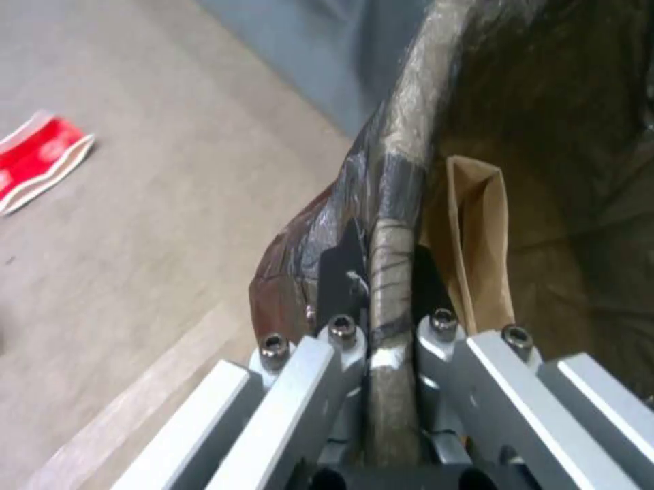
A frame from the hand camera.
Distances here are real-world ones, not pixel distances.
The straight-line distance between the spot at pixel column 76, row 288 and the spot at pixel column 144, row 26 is 0.540 meters.
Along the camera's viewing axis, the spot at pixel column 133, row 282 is 0.477 meters out.
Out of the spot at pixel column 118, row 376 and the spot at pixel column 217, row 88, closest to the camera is the spot at pixel column 118, row 376.
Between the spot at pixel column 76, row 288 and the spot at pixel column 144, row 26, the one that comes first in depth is the spot at pixel column 76, row 288.
